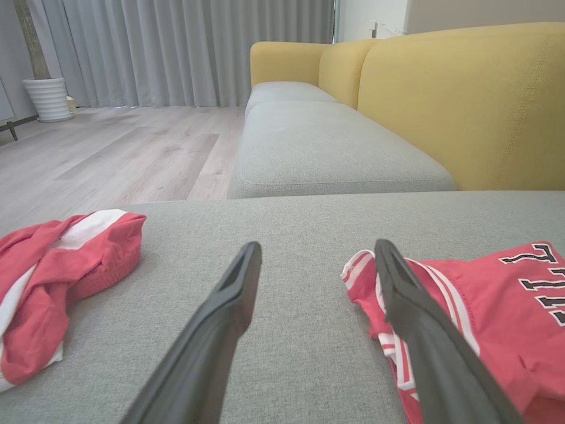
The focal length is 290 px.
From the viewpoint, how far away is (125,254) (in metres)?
0.310

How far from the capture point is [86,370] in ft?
0.732

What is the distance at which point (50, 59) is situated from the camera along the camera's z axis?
10.416 feet

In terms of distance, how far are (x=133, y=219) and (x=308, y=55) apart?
272.7cm

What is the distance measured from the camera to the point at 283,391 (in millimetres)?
198

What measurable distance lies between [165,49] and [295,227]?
3735mm

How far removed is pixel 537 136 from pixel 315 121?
65.1 centimetres

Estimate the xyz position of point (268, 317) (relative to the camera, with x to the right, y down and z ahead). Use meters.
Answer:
(-0.012, 0.094, 0.253)

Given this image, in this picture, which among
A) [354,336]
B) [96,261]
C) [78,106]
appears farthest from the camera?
[78,106]

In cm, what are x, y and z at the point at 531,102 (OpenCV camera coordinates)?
(51.9, -23.2, 54.0)

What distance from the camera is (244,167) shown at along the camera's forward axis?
2.377ft

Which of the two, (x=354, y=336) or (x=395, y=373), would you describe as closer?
(x=395, y=373)

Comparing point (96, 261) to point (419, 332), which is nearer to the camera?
point (419, 332)

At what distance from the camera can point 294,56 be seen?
8.653 ft

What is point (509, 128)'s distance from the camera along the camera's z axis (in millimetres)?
579

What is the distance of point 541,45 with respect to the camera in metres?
0.520

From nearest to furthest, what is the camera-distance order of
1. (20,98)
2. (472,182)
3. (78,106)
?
(472,182) < (20,98) < (78,106)

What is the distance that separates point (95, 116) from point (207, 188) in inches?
93.91

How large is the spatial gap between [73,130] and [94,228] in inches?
110.77

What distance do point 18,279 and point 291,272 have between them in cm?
23.3

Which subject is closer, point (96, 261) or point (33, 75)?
point (96, 261)

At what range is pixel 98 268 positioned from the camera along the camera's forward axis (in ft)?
0.952

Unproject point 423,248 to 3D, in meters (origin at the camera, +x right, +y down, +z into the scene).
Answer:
(0.166, 0.043, 0.321)
